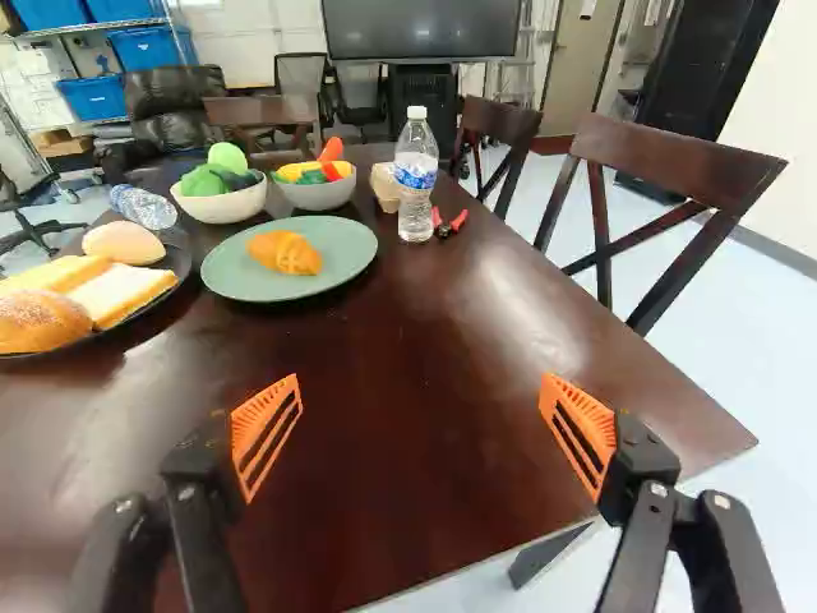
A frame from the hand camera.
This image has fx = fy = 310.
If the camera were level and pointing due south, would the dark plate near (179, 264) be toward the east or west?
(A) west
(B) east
B
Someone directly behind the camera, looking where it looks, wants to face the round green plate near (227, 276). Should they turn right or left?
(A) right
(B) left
B
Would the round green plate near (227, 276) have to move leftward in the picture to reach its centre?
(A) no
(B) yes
A
